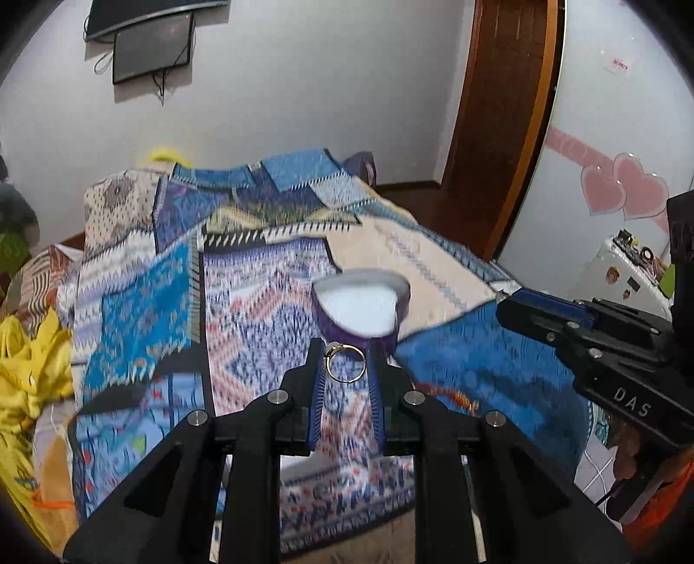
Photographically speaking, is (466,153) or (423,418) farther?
(466,153)

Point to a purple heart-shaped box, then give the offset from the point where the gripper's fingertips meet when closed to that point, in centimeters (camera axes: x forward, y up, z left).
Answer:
(362, 306), offset (13.0, 0.8, -1.5)

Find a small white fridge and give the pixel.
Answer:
(625, 278)

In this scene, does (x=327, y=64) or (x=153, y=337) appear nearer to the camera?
(x=153, y=337)

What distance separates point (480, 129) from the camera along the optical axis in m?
1.561

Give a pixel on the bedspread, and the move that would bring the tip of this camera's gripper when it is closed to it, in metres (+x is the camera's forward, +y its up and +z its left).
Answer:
(243, 304), offset (0.134, 0.009, 0.109)

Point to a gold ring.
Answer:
[346, 363]

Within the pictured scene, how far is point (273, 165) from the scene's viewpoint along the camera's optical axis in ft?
2.436

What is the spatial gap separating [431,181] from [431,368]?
7.402ft

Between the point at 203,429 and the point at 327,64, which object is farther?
the point at 327,64

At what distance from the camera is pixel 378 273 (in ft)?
0.949

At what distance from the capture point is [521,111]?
47.56 inches

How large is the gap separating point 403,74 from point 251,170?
1358 mm

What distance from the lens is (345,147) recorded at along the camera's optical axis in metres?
1.555

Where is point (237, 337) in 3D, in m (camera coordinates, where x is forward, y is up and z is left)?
(0.232, -0.054, 0.103)

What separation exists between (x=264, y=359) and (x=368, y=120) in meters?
1.696

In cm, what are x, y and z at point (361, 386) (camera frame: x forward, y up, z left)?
(21.2, -9.0, -1.2)

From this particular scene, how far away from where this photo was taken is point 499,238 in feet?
3.749

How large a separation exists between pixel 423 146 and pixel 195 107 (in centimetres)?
164.5

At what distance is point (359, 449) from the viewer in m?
0.164

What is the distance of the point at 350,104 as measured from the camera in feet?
4.484
